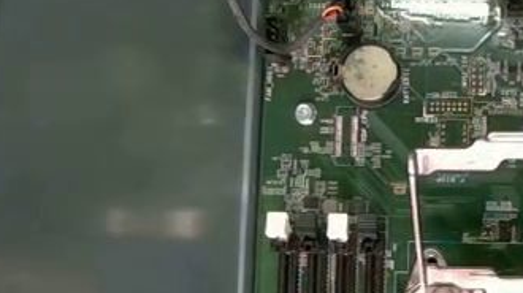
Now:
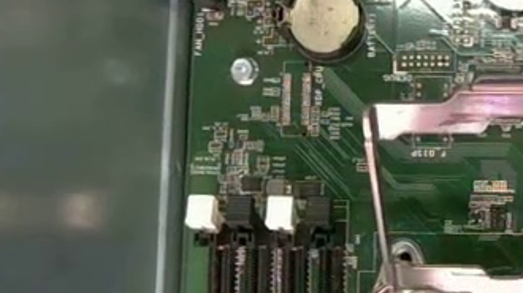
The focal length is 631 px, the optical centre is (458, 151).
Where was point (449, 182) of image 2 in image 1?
[466, 203]
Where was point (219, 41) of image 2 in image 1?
[285, 90]
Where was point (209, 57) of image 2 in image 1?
[278, 102]
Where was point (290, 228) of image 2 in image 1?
[345, 238]
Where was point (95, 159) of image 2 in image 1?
[204, 185]
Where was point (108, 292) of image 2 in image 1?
[210, 285]
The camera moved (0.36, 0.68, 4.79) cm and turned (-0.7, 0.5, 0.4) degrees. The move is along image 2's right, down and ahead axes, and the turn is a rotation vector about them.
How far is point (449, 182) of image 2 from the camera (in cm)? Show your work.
Same point in image 1: (466, 203)
Lens distortion: small
Without the rotation = (466, 203) rotated by (0.7, -0.5, -0.4) degrees = (461, 195)
Shift in y = 195 - 182 = 13 px
Pixels from centre = 195 - 151 = 44 px
Depth = (focal length * move down - pixels from centre * move ahead) / shift = (631 * 0.68 - 44 * 4.79) / 13 = (429.08 - 210.76) / 13 = 218.32 / 13 = 16.8 cm
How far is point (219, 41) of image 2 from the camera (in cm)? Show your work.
Same point in image 1: (285, 90)
Lens distortion: small
Without the rotation = (285, 90) rotated by (0.7, -0.5, -0.4) degrees = (278, 83)
Shift in x = 278 - 219 = 59 px
Pixels from centre = 278 - 458 = -180 px
Depth = (focal length * move right - pixels from centre * move ahead) / shift = (631 * 0.36 - (-180) * 4.79) / 59 = (227.16 - (-862.2)) / 59 = 1089.36 / 59 = 18.5 cm
